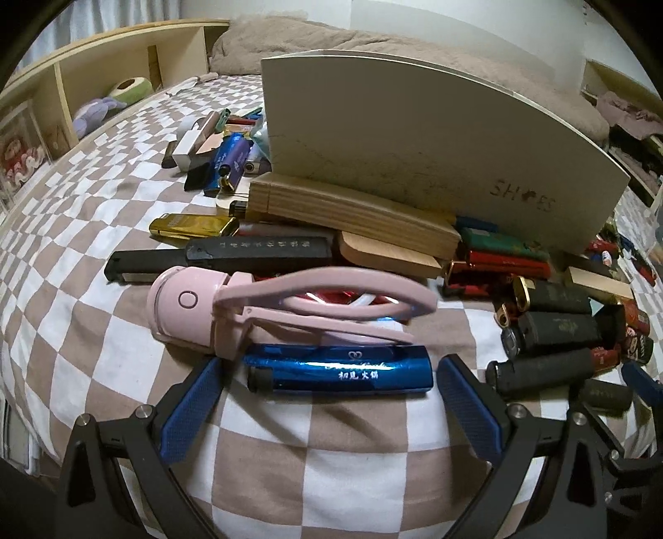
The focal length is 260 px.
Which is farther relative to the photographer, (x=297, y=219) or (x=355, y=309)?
(x=297, y=219)

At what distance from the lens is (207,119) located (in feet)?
0.74

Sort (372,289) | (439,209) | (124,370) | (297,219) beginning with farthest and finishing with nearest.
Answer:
(439,209), (297,219), (124,370), (372,289)

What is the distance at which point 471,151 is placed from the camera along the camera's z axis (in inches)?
4.75

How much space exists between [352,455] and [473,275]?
0.374ft

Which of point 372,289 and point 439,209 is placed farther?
point 439,209

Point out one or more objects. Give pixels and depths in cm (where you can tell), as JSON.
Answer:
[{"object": "shiny blue lighter", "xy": [340, 369], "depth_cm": 9.6}, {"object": "wooden shelf", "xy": [104, 71]}, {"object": "pink eyelash curler", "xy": [265, 311]}]

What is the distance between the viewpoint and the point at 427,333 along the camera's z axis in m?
0.12

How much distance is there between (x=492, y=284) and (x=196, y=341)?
0.16m

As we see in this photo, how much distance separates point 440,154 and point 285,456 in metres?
0.17

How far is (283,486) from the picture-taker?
7.4cm

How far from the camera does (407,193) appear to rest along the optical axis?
0.503ft

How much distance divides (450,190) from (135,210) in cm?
25.0

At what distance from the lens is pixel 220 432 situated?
0.09m

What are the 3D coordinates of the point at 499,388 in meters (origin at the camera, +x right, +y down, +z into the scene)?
(0.078, 0.047, 0.090)

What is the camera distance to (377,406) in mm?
95

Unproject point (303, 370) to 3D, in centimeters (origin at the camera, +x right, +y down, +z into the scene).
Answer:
(-1.0, 3.4, 9.6)

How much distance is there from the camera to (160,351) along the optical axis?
100mm
